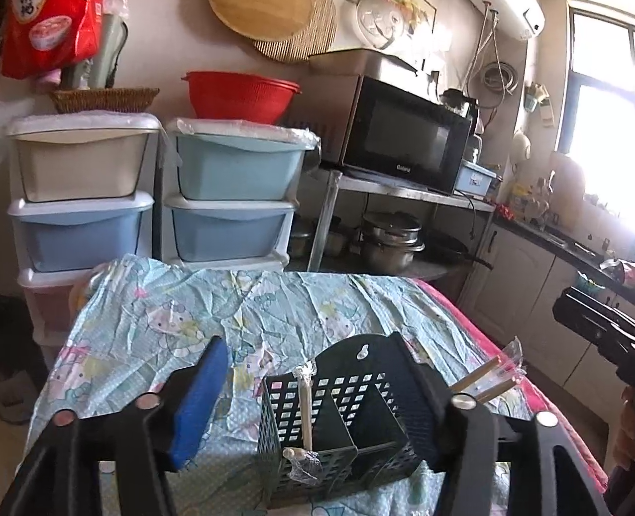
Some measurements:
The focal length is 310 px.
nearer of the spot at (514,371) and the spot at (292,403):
the spot at (514,371)
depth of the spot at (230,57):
79 cm
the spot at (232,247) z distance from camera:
73 cm
